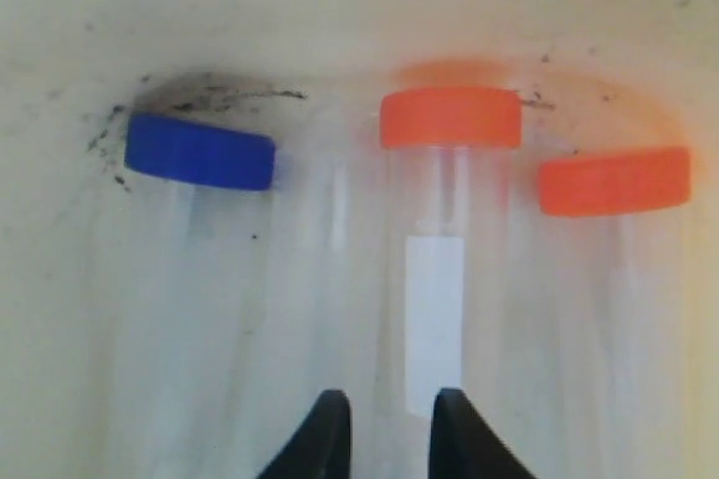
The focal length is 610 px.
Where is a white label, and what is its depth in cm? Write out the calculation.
Position in the image: (435, 298)
Endpoints: (405, 326), (463, 327)
Size in the image = √((463 − 405)² + (327 − 326)²) = 58 px
True size ≈ 1.6 cm
Distance from the camera = focal length × true size / size in the image = 610 × 1.6 / 58 = 16.8 cm
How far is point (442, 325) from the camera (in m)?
0.168
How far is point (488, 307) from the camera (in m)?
0.169
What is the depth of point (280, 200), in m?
0.168
